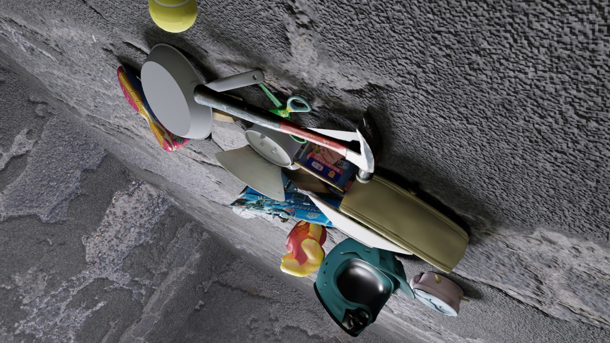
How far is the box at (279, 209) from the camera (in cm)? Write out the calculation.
Edge pixels: (229, 205), (331, 222)
Actual span parallel to the image plane ~ 24.0 cm
Span in the image = sqrt((331 - 229)**2 + (222 - 205)**2) = 103 px
Focal length ~ 440 px
Depth = focal length * actual span / span in the image = 440 * 24.0 / 103 = 102.5 cm
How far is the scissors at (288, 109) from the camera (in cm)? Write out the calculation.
Edge pixels: (260, 86), (306, 141)
Actual span parallel to the image plane ~ 11.9 cm
Span in the image = sqrt((306 - 260)**2 + (141 - 86)**2) = 72 px
Depth = focal length * actual span / span in the image = 440 * 11.9 / 72 = 72.7 cm
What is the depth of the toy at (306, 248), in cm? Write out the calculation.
Edge pixels: (311, 223), (299, 277)
Actual span parallel to the image plane ~ 15.2 cm
Span in the image = sqrt((311 - 299)**2 + (277 - 223)**2) = 55 px
Depth = focal length * actual span / span in the image = 440 * 15.2 / 55 = 121.6 cm
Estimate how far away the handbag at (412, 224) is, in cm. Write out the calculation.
Edge pixels: (350, 185), (464, 253)
Actual span parallel to the image plane ~ 23.8 cm
Span in the image = sqrt((464 - 350)**2 + (253 - 185)**2) = 133 px
Depth = focal length * actual span / span in the image = 440 * 23.8 / 133 = 78.7 cm
